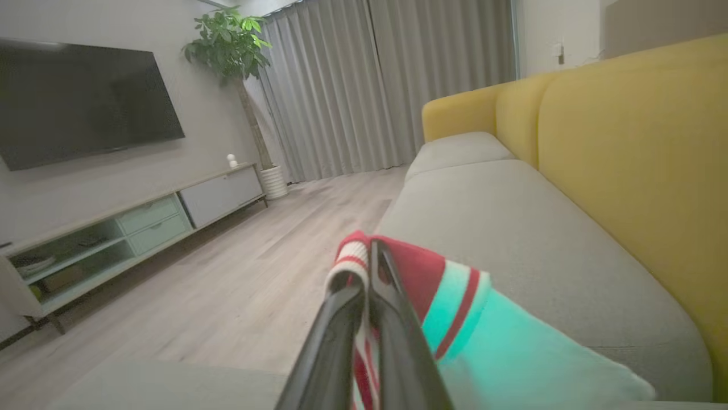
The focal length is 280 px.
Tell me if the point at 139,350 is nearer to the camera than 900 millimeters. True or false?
False.

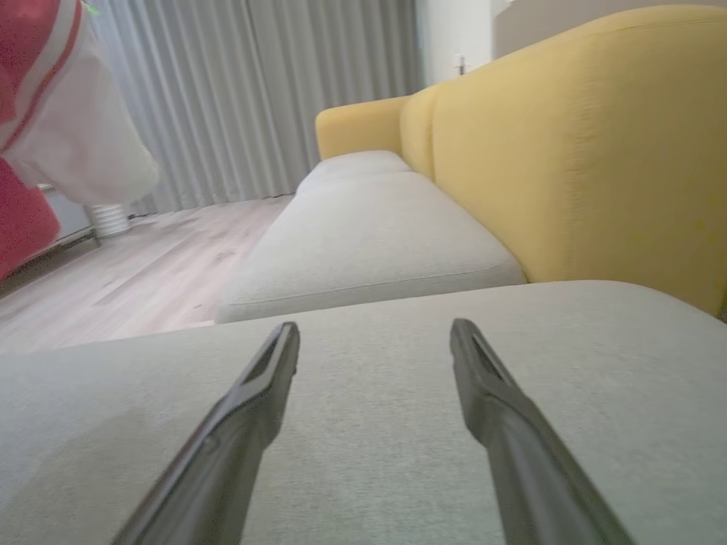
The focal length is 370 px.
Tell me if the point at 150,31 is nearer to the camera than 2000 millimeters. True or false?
False.

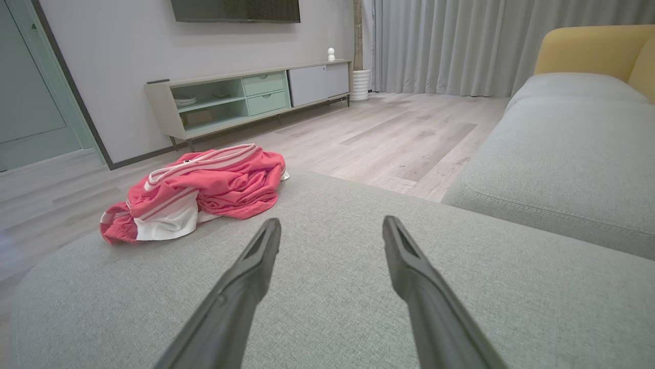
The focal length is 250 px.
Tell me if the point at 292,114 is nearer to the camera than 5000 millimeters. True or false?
True.

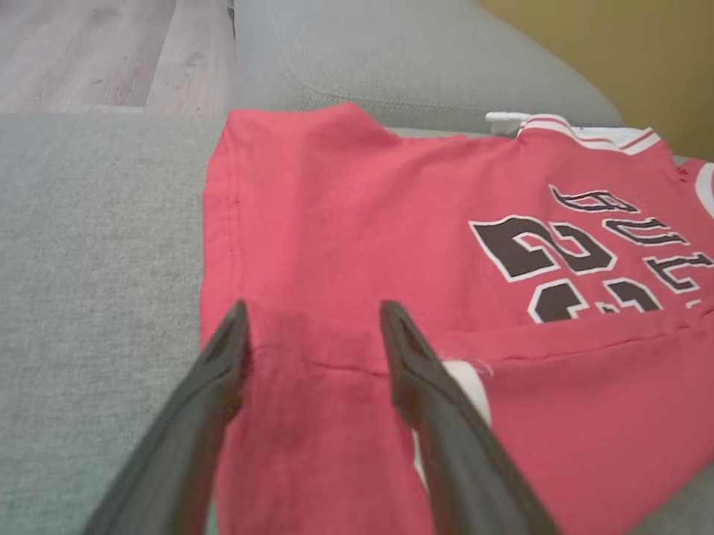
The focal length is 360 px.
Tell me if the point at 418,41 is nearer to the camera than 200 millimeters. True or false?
False.

